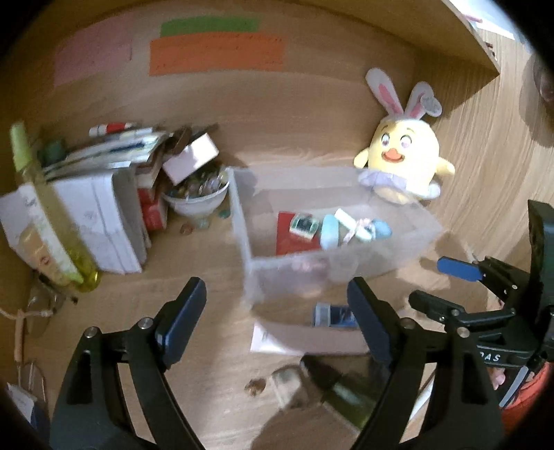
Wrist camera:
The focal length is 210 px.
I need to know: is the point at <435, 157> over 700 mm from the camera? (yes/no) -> No.
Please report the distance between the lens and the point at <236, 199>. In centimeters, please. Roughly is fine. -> Estimated at 22 cm.
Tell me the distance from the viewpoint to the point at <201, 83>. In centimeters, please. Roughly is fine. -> Close to 25 cm.
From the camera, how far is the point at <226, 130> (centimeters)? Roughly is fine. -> I'd say 31 cm.
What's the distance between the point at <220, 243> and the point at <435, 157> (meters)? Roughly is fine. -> approx 0.40 m
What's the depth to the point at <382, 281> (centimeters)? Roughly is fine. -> Estimated at 25 cm.
